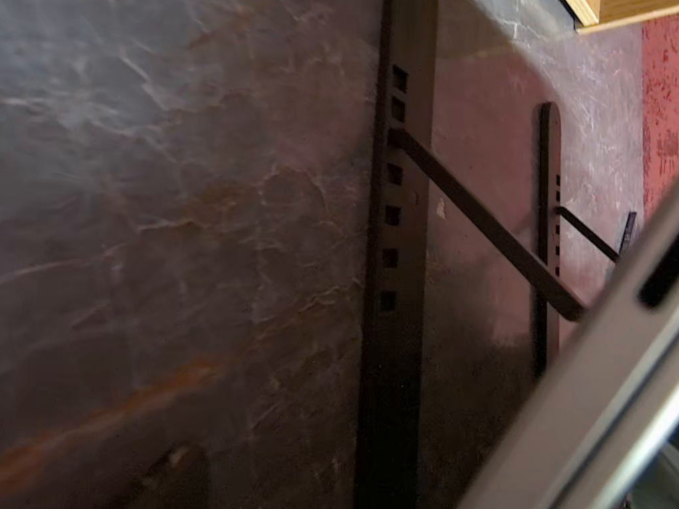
depth of point (148, 356)
Answer in cm.

10.5 cm or so.

How far into the scene is point (160, 146), counting from the camera in cm?

About 10.4 cm.

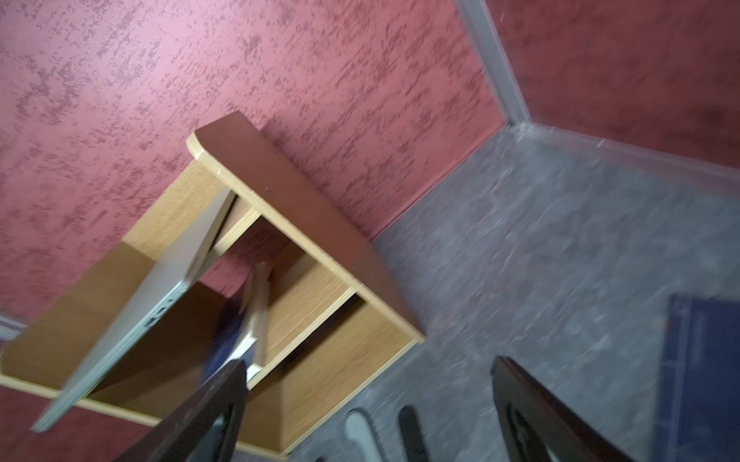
depth of point (456, 228)
Answer in cm.

52.3 cm or so.

How far into the scene is point (557, 252), counting from the camera in cm?

About 37.0 cm.

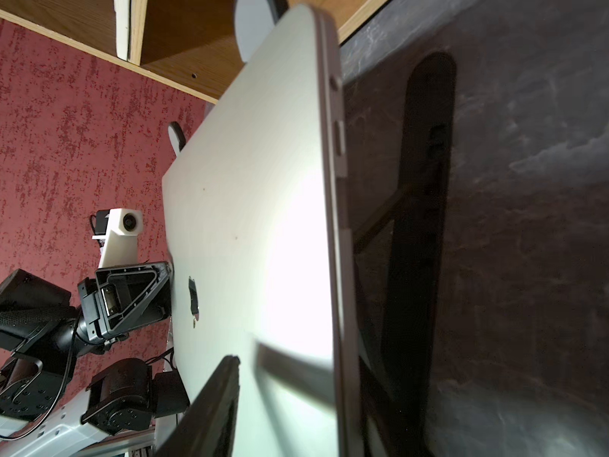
depth of point (470, 325)
Answer in cm.

13.7 cm or so.

How far into the scene is point (570, 91), counting from the camera in cm?

About 11.8 cm.

